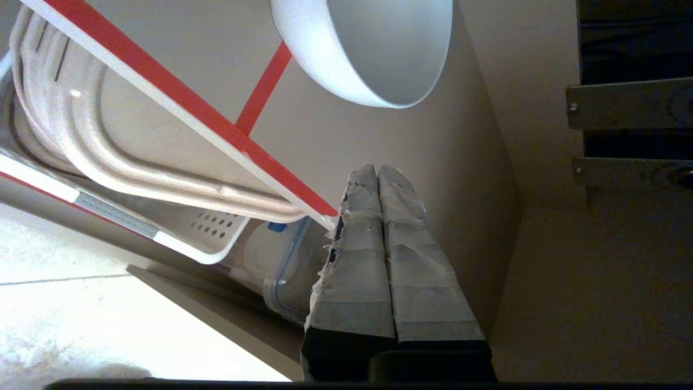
The spot at column 118, row 173 sits 228 mm from the camera.
distance from the dish at column 373, row 51 to the spot at column 135, row 155 is roughly 169 mm
In camera coordinates, the dish at column 373, row 51 has a depth of 195 mm.
The range from the camera to the spot at column 253, row 327 is 402 mm.
The spot at column 314, row 212 is at a depth of 231 mm.
In terms of distance to the camera, between the spot at column 218, row 254 and the spot at column 77, row 125 the larger belongs to the spot at column 218, row 254.
The depth at the spot at column 652, row 125 is 372 mm.
The distance between the lens and the spot at column 135, row 155 is 232 mm.
